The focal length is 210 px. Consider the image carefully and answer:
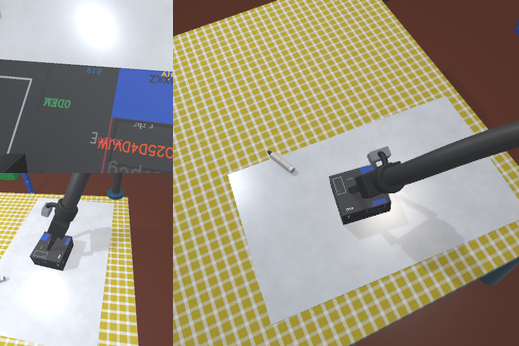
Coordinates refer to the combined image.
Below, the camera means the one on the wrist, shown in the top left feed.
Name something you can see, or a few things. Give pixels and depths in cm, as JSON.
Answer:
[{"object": "box", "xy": [90, 150], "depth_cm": 10.8}]

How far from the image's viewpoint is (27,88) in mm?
135

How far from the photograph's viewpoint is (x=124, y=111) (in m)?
0.108

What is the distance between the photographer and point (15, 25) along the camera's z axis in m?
0.242

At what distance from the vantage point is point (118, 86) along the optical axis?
0.375 feet

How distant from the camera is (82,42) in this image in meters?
0.205

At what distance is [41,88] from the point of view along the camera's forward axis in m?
0.132
